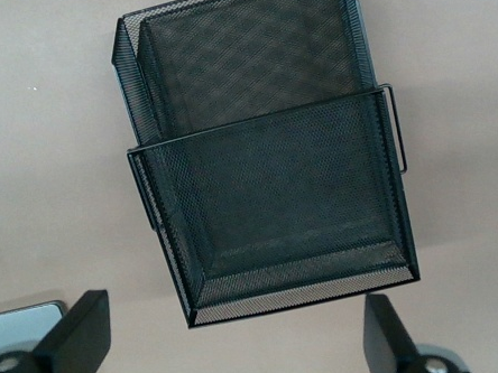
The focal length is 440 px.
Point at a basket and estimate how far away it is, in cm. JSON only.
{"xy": [265, 161], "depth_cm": 56.5}
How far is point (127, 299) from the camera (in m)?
0.62
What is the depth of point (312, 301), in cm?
44.7
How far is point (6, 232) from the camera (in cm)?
60.1
